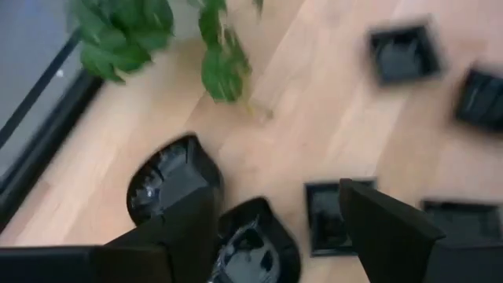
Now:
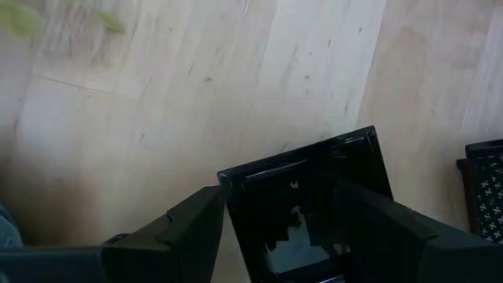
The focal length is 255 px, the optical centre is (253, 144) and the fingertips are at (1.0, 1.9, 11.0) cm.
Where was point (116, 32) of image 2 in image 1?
[270, 118]
